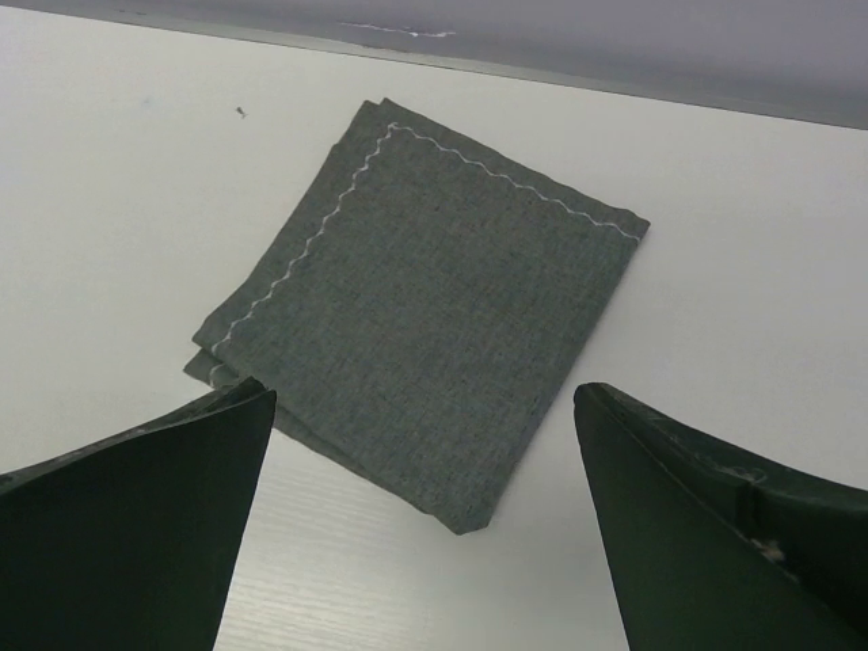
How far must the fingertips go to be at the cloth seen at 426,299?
0.253 m
